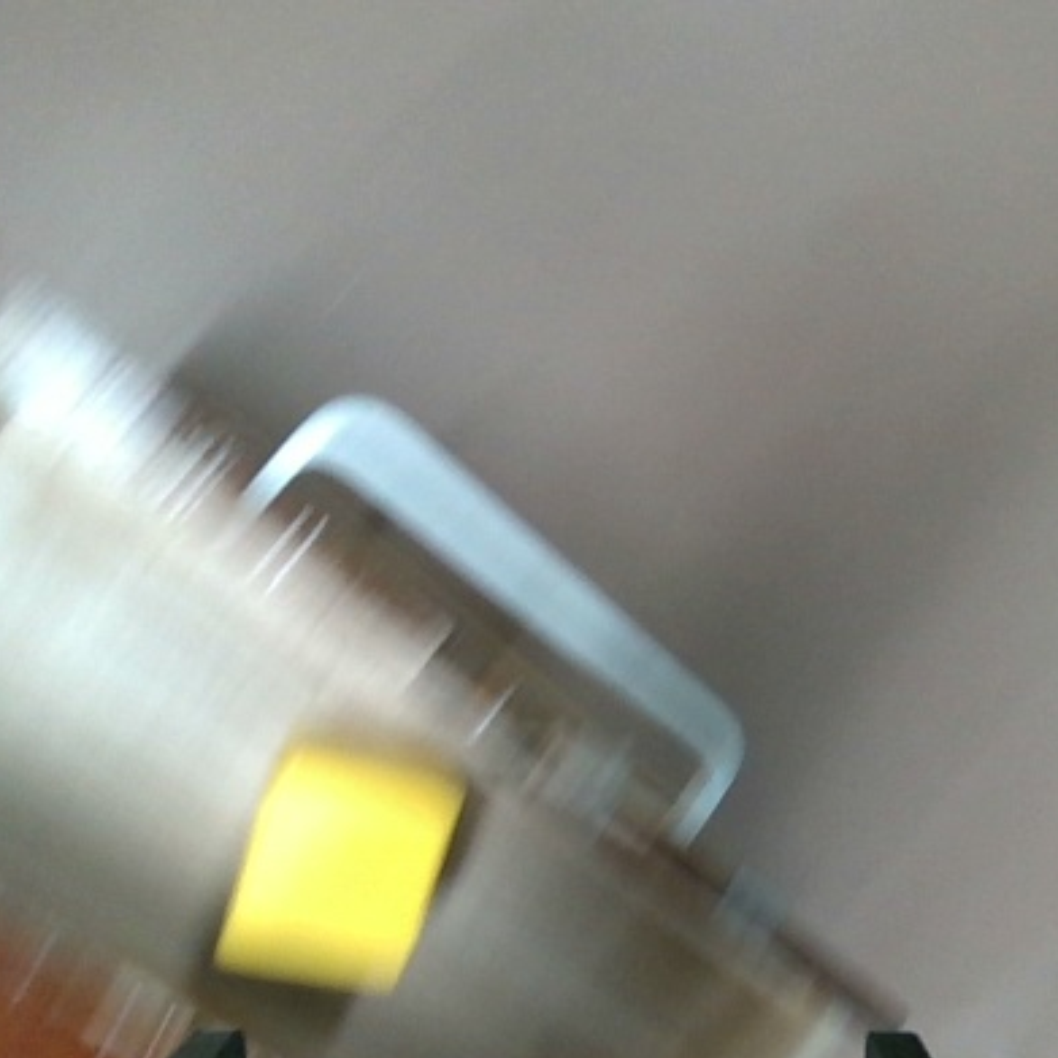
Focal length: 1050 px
How far does the camera sit from the block at 342,869? A rough figure will do.

Roughly 304mm

Teleop here, how wide is the block at 342,869 so I can set the jaws? A rough figure will do.

Roughly 56mm

